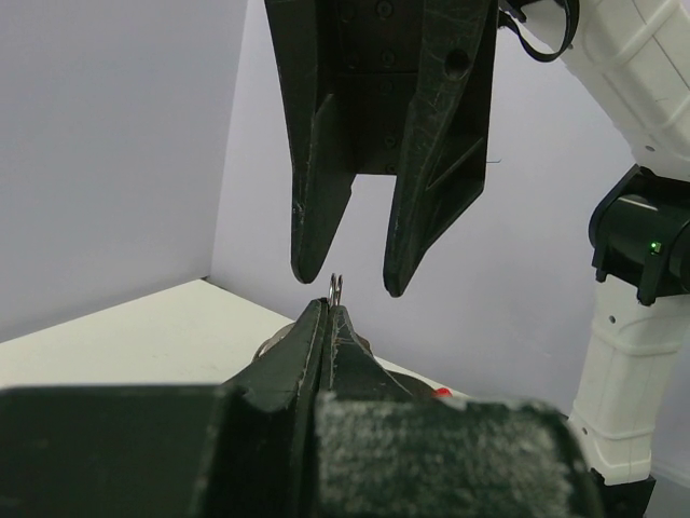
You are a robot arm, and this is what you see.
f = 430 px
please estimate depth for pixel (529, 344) 73.3 centimeters.
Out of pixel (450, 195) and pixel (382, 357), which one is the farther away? Pixel (382, 357).
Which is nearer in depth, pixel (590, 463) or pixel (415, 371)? Pixel (590, 463).
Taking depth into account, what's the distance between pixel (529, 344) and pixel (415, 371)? 21.9 centimeters.
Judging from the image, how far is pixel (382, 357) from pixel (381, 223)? 27.0 centimeters.
